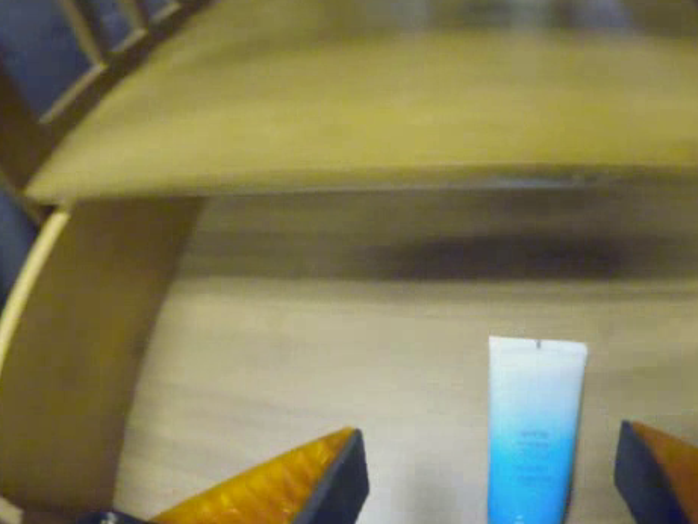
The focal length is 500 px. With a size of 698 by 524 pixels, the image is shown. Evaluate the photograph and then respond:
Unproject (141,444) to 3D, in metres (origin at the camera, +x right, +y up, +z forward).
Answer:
(-0.130, -0.118, 0.255)

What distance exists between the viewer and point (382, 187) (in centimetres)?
17.7

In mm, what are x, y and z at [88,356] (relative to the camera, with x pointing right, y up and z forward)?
(-151, -58, 246)

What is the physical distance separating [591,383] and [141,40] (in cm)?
37.2

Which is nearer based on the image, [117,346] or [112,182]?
[112,182]

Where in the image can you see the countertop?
(427, 97)

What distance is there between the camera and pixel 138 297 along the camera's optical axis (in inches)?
11.36

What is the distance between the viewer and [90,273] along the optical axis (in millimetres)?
251

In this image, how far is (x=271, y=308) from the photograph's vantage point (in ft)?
0.938

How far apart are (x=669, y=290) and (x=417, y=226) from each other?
0.505 feet

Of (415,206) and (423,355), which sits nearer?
(423,355)

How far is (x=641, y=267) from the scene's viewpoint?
241mm

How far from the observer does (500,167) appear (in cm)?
15.8

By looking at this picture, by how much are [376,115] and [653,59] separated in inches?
5.21

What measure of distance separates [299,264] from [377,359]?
0.086 meters

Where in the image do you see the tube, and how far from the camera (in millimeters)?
[533,446], 182 millimeters

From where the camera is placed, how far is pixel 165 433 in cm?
25.6

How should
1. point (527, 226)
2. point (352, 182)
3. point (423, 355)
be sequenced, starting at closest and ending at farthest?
point (352, 182)
point (423, 355)
point (527, 226)

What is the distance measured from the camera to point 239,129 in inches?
8.17
